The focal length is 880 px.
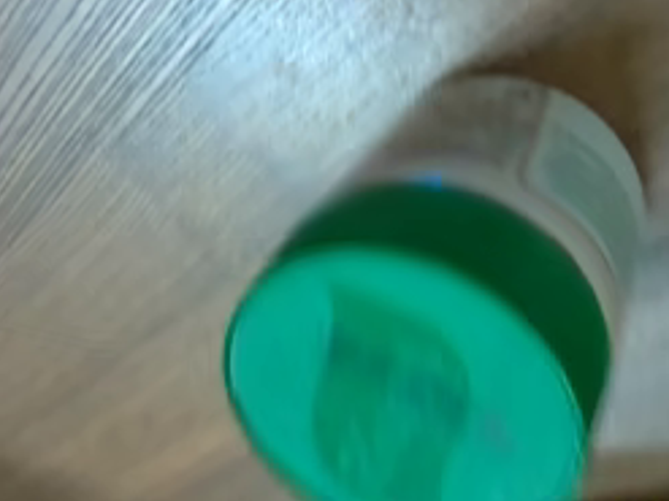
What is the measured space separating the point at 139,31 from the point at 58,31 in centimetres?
2.6

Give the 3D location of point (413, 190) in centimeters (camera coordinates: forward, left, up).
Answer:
(15.1, -1.4, 1.0)

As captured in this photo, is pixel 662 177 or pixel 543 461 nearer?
pixel 543 461

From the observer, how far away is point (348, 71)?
21.8 centimetres

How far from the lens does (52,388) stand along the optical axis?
0.328m

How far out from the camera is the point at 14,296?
311mm

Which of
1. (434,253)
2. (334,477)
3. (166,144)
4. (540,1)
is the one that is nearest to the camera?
(434,253)

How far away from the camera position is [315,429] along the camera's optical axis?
0.531ft

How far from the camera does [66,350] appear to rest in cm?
31.5

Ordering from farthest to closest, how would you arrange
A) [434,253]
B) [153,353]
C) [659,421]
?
1. [153,353]
2. [659,421]
3. [434,253]

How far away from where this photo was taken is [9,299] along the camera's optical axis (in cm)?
31.3

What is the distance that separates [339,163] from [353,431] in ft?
0.301

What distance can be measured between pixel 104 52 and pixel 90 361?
0.115 meters

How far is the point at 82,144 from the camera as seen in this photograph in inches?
10.39

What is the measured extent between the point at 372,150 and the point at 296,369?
0.085 meters

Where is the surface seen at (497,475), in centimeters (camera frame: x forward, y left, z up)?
(15.0, -2.9, -3.9)

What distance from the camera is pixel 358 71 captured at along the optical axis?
0.216m

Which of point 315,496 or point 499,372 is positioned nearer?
point 499,372

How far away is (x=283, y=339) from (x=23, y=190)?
16.0 centimetres

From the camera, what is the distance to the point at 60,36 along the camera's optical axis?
9.78 inches

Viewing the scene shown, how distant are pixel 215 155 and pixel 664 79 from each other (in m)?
0.121

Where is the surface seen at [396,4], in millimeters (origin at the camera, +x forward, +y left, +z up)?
(204, -15, 57)

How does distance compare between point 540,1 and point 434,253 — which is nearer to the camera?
point 434,253
